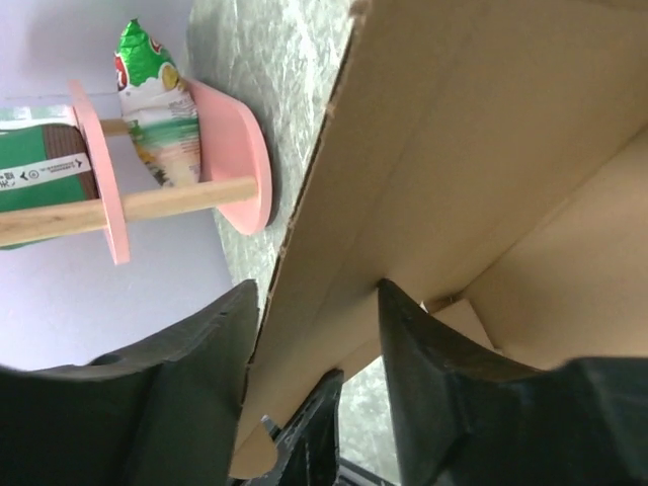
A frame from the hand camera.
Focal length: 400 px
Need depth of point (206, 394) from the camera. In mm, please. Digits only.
87
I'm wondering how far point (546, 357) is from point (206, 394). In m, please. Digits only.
0.218
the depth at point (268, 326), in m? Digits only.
0.128
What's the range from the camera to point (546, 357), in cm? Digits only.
23.6
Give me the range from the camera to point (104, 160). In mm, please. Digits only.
393
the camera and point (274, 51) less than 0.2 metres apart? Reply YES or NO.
NO
